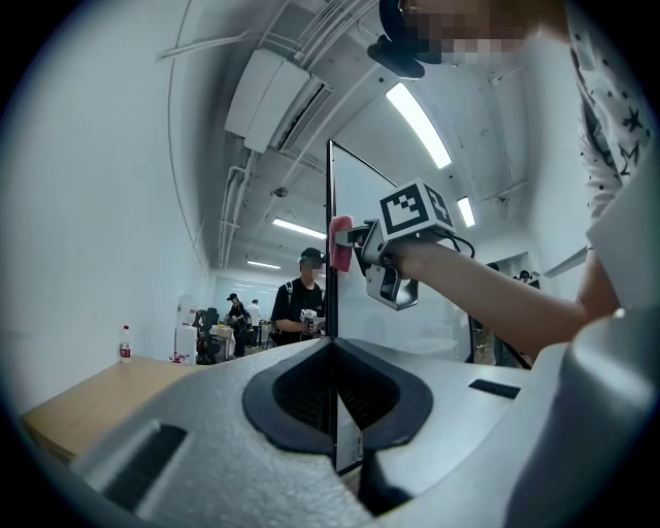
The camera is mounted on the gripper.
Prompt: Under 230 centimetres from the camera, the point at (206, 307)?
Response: No.

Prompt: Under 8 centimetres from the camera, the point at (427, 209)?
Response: No.

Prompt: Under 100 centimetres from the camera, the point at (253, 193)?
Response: No.

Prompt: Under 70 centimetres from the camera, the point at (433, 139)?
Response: No.

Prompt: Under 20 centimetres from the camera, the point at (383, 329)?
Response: No.

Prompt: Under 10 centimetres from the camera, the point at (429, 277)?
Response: No.

